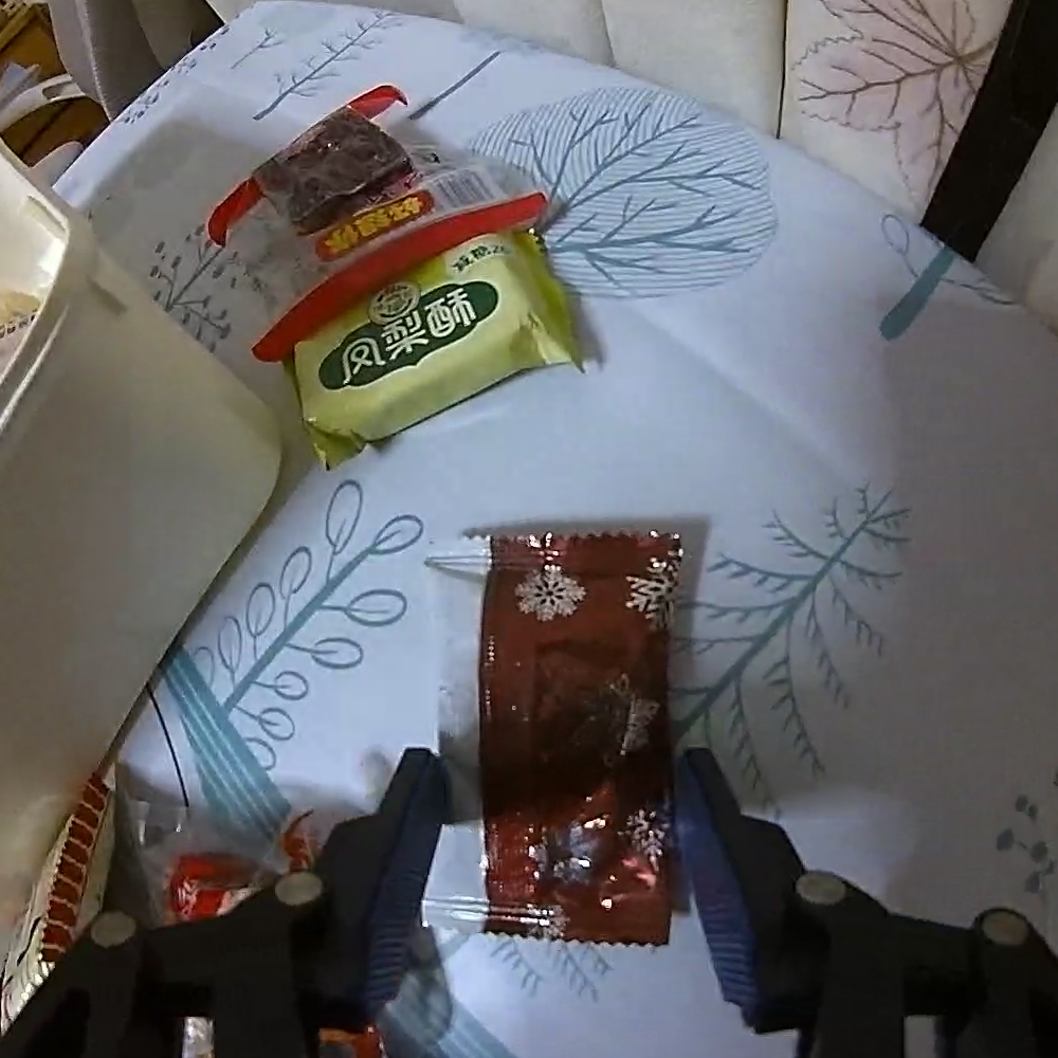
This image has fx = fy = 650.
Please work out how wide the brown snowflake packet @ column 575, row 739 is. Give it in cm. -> Close to 3.8 cm.
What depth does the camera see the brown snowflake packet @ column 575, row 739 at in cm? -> The camera is 12.4 cm from the brown snowflake packet @ column 575, row 739.
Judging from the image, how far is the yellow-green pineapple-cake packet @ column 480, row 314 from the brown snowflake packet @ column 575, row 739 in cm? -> ~9.3 cm
